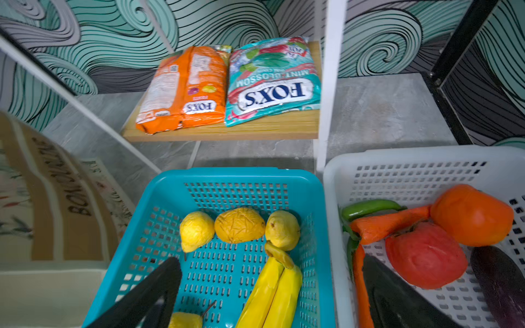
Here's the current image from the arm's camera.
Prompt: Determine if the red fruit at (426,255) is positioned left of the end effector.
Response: No.

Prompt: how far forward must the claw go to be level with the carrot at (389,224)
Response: That'd be 135 mm.

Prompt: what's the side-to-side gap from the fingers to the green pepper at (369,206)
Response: I'd say 157 mm to the right.

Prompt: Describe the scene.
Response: Two perforated baskets, one teal and one white, hold fruit and vegetables that look like toy or model produce. Behind them, two candy bags, one orange and one teal, lie on a wooden board. The background has a swirling green, black and white pattern.

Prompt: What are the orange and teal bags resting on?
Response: A wooden board

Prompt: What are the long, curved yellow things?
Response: Bananas

